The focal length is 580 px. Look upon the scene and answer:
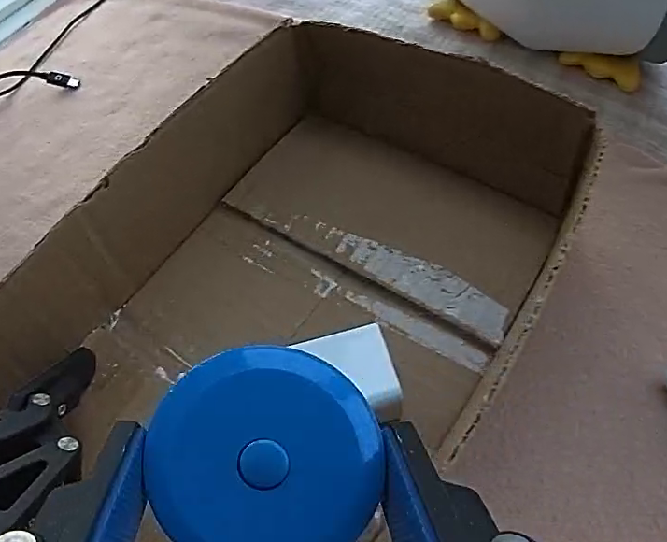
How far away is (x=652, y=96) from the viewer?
1.061 feet

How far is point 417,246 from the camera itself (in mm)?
262

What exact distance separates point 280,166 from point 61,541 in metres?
0.243

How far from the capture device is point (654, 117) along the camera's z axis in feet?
1.026

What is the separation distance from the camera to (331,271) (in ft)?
0.851

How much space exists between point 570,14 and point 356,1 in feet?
0.540

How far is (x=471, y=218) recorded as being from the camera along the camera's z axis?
269 mm

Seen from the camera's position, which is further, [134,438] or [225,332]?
[225,332]

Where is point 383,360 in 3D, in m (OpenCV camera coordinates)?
(0.018, 0.032, 0.208)

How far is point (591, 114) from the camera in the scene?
0.715 ft

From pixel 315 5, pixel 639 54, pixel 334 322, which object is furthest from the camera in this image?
pixel 315 5

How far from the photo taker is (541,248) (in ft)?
0.842

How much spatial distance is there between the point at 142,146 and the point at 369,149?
0.121m

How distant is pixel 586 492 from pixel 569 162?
140mm

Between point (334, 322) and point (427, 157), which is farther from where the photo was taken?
point (427, 157)

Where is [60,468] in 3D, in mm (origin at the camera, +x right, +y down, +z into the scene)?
(-84, 62, 157)

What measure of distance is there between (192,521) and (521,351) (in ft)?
0.564

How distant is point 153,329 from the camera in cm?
25.0

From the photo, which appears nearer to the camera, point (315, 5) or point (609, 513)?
point (609, 513)

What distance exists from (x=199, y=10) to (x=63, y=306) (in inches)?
11.27

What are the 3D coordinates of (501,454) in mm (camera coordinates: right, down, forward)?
(67, 71, 211)

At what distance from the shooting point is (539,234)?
0.261 meters

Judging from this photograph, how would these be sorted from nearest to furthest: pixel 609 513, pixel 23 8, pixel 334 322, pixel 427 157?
pixel 609 513 < pixel 334 322 < pixel 427 157 < pixel 23 8
